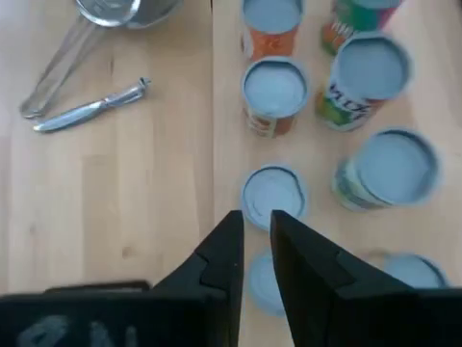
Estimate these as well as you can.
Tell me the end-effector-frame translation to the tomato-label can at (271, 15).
Right 3.3 cm / up 9.4 cm / forward 25.4 cm

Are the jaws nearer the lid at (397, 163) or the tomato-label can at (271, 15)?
The lid

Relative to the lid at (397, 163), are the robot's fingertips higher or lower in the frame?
Lower

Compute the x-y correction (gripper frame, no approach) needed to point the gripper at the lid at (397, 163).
Right 12.6 cm / down 2.4 cm

